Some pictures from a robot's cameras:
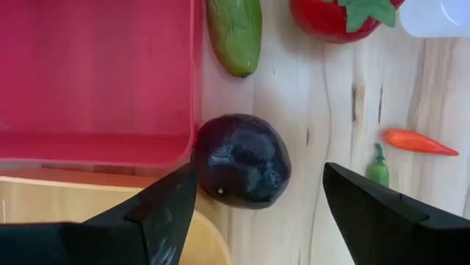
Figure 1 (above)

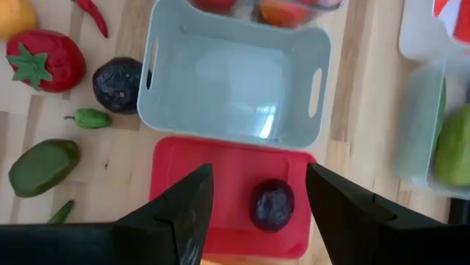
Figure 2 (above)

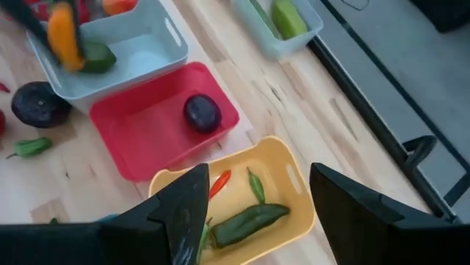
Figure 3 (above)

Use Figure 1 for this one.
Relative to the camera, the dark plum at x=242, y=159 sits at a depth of 140mm.
